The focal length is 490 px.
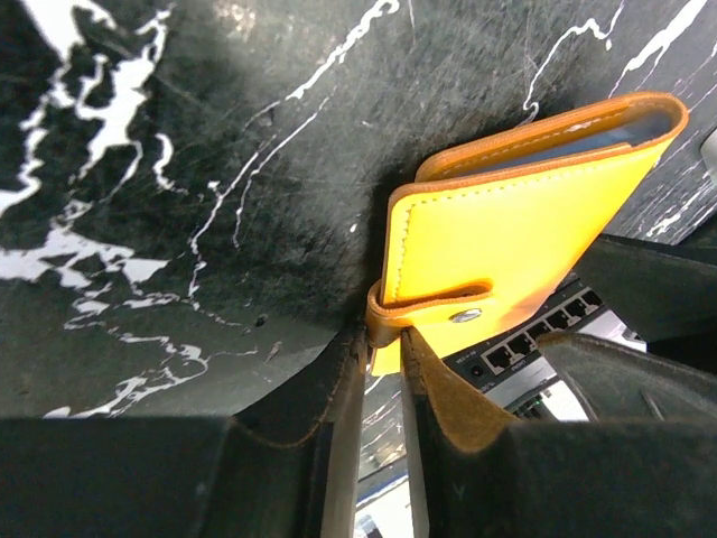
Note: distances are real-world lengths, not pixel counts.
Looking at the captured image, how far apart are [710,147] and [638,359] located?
125mm

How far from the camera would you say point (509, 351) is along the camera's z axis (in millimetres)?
248

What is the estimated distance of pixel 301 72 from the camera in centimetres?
7.0

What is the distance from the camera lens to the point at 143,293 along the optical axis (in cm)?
8.7

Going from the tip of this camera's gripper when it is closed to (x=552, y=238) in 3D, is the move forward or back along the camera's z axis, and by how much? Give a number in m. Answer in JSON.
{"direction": "back", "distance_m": 0.018}

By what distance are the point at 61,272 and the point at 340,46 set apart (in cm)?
5.3

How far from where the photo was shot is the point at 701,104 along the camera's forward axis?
0.568 feet

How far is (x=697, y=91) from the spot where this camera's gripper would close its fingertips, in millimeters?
138

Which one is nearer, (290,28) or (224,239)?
(290,28)

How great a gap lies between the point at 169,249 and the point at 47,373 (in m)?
0.03

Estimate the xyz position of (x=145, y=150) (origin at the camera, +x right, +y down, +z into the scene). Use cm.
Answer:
(-2.8, -1.6, 6.7)

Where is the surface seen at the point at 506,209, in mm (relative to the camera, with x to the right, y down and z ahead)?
(34, -14, 110)

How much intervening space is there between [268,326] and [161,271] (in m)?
0.04

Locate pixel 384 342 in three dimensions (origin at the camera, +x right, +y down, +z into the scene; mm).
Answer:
(8, 22, 144)

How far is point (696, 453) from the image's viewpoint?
31mm

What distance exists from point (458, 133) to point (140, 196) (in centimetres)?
6.4

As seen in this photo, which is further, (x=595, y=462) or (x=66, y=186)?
(x=66, y=186)

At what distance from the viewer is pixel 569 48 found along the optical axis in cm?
10.1

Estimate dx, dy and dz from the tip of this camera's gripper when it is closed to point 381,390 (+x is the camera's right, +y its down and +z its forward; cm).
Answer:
(0.4, 3.6, 7.2)

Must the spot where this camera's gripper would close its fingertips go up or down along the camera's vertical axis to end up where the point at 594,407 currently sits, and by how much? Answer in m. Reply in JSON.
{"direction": "down", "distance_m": 0.032}

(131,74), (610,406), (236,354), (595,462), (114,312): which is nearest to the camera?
(595,462)

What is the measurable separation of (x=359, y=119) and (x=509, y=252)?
6.4 cm

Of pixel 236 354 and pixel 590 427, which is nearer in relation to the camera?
pixel 590 427

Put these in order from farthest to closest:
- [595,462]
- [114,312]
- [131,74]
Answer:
[114,312], [131,74], [595,462]

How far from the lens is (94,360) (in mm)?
93

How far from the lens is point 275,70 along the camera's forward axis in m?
0.07

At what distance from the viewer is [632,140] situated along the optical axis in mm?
114
